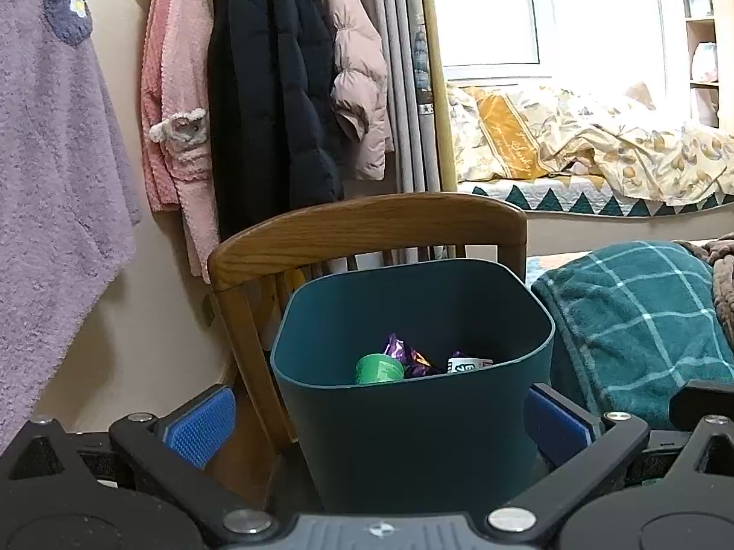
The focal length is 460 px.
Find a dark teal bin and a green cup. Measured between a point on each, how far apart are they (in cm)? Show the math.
Dark teal bin: pixel (443, 442), depth ≈ 29.9 cm
Green cup: pixel (373, 369), depth ≈ 39.6 cm
Gap in the image plane ≈ 6.1 cm
Depth gap = 39.6 - 29.9 = 9.7 cm
Total distance = √(gap in the image plane² + depth gap²) = √(6.1² + 9.7²) = 11.5 cm
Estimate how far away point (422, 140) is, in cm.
128.7
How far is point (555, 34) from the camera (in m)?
1.836
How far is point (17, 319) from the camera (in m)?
0.395
